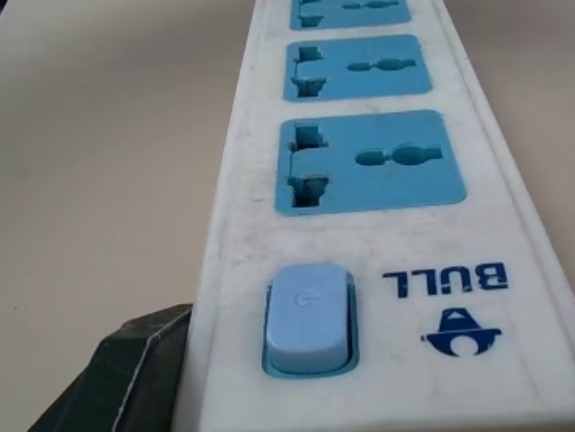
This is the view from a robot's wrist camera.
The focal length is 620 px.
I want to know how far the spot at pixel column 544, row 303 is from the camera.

7.6 centimetres

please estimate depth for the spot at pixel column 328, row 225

9.5 centimetres

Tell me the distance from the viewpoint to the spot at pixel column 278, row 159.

11.3 centimetres

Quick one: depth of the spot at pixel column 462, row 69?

13.6 centimetres

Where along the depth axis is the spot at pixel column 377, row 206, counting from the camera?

9.7 centimetres

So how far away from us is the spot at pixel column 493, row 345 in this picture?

7.2 centimetres

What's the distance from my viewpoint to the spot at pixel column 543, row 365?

6.9 centimetres

